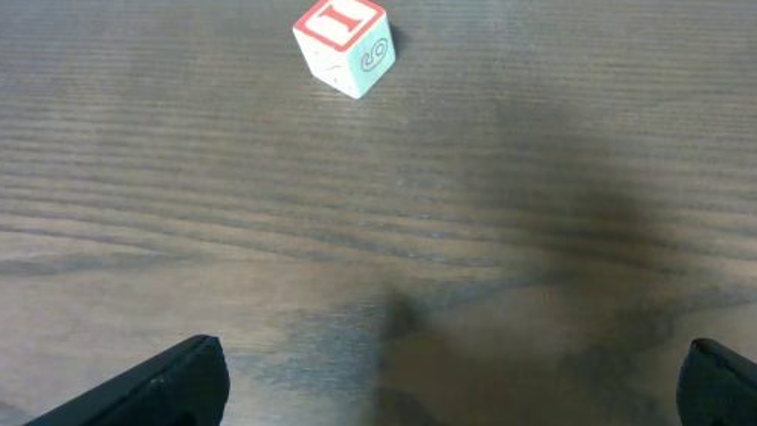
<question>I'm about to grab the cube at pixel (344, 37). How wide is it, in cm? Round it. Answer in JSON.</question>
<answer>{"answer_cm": 4}</answer>
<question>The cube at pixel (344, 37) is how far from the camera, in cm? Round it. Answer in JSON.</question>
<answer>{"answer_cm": 20}</answer>
